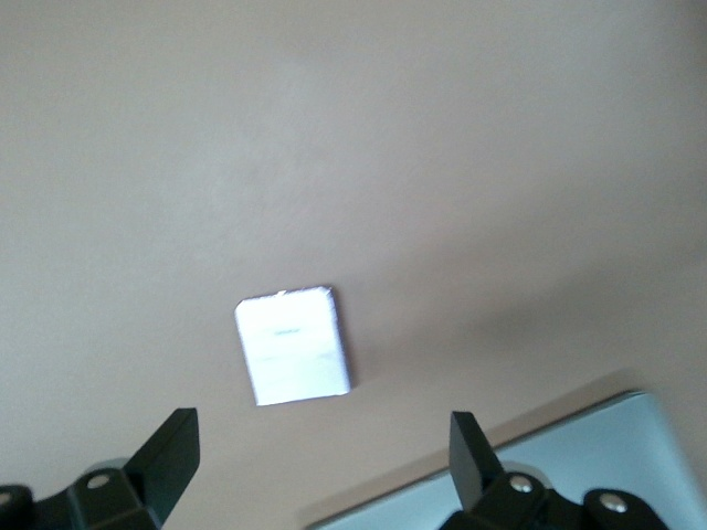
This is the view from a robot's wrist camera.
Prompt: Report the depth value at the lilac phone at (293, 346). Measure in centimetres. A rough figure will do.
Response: 33 centimetres

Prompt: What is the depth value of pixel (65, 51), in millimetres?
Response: 329 millimetres

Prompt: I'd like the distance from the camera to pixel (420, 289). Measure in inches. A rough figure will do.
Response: 13 inches

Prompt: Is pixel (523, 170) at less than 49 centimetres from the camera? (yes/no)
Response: yes

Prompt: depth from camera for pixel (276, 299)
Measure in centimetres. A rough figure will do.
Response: 33 centimetres

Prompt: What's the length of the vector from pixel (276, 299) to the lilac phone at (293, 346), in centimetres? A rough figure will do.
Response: 4 centimetres

